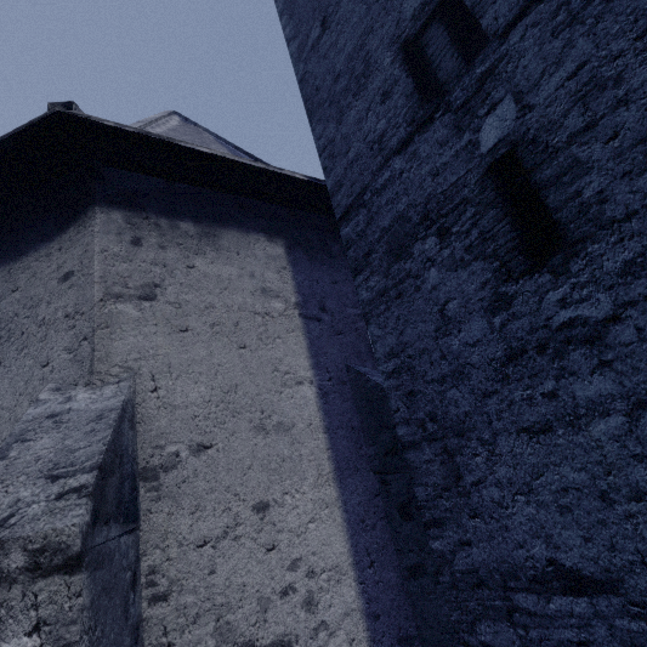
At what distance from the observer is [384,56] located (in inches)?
146

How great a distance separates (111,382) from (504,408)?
9.64ft

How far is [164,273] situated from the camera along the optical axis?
3.77 m

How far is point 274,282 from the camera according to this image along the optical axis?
4448mm

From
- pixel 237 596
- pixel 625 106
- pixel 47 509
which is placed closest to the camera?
pixel 47 509

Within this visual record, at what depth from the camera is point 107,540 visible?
2173mm

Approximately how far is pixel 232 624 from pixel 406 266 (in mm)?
3078

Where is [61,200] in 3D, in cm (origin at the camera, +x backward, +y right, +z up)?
(-389, -262, 122)

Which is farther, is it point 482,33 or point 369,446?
point 369,446

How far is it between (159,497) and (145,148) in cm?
311

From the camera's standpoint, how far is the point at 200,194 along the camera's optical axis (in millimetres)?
4425

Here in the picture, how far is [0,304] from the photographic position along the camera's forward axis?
3706 mm

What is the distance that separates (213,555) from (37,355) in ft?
7.33

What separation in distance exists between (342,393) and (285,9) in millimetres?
5403

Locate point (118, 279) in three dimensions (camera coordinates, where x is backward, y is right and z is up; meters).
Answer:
(-3.51, -1.85, 0.39)

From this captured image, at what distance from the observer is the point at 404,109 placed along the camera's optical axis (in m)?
3.46

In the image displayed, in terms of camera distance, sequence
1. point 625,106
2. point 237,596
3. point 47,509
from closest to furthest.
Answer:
1. point 47,509
2. point 625,106
3. point 237,596

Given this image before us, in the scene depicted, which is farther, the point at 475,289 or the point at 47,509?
the point at 475,289

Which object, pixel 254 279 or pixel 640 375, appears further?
pixel 254 279

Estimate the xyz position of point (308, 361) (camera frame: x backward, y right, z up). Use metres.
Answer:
(-4.23, -0.16, -0.41)

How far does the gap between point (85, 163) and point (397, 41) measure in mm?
3199

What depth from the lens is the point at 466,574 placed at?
9.15 ft

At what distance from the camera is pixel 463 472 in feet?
9.32
